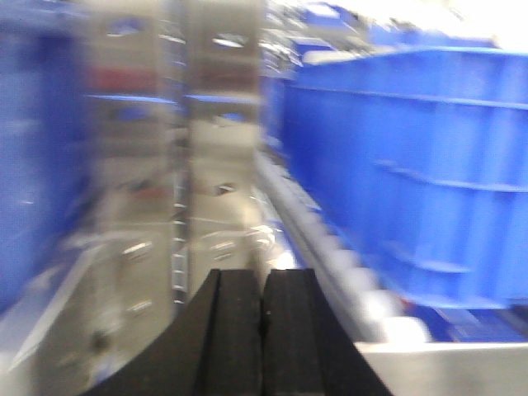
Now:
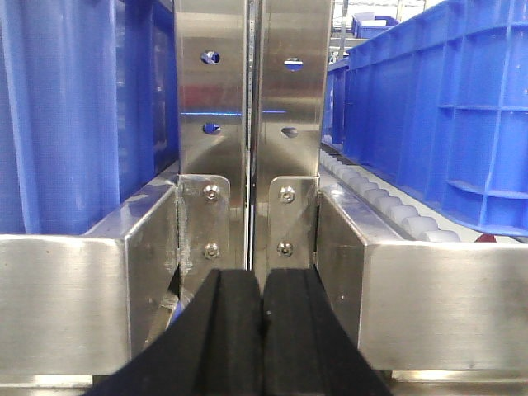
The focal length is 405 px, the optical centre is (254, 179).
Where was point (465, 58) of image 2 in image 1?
[404, 120]
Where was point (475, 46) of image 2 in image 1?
[414, 111]
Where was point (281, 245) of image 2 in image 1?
hidden
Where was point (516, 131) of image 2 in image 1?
[449, 204]
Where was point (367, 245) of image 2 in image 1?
hidden
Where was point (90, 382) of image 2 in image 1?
out of view
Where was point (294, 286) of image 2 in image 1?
on the gripper
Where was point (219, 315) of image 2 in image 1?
on the gripper
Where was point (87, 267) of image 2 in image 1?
out of view
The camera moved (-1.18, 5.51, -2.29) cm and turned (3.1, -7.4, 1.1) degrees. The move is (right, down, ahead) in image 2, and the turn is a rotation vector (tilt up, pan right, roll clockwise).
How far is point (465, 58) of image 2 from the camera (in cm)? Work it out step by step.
Match in image 1: (404, 120)
Lens distortion: small
Corrected for the turn = (404, 120) rotated by (-3.1, 7.4, -1.1) degrees = (465, 136)
Parallax in y = 136 - 58 = 78 px
Pixels from centre = 136 - 179 = -43 px
Depth = (focal length × move down - pixels from centre × move ahead) / parallax = (405 × 5.51 - (-43) × (-2.29)) / 78 = (2231.55 - 98.47) / 78 = 2133.08 / 78 = 27.3 cm
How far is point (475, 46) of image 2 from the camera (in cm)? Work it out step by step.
Match in image 1: (414, 111)
Lens distortion: small
Corrected for the turn = (414, 111) rotated by (-3.1, 7.4, -1.1) degrees = (475, 126)
Parallax in y = 126 - 46 = 80 px
Pixels from centre = 126 - 179 = -53 px
Depth = (focal length × move down - pixels from centre × move ahead) / parallax = (405 × 5.51 - (-53) × (-2.29)) / 80 = (2231.55 - 121.37) / 80 = 2110.18 / 80 = 26.4 cm
